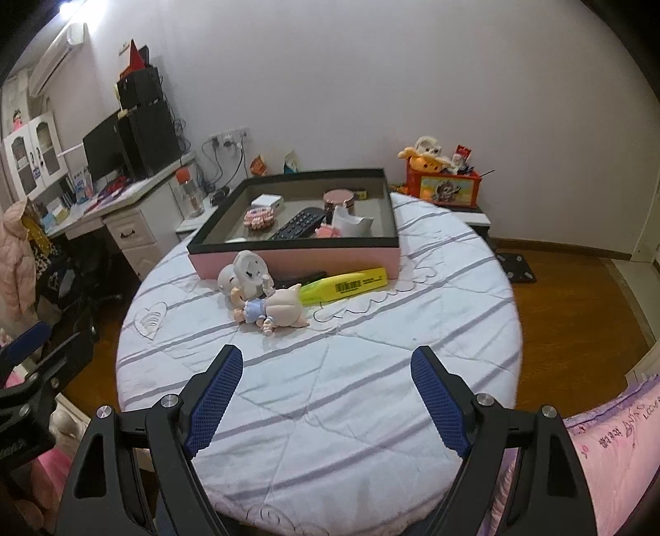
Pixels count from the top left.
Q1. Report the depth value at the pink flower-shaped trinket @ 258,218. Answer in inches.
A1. 15.6 inches

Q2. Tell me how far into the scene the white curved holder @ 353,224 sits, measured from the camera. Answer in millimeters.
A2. 308 millimeters

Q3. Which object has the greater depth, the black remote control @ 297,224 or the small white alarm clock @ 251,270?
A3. the black remote control

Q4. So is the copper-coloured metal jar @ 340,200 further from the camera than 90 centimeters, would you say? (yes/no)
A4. no

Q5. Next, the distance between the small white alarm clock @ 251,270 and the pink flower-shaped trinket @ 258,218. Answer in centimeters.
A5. 15.0 centimeters

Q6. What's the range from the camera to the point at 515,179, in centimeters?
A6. 107.0 centimeters

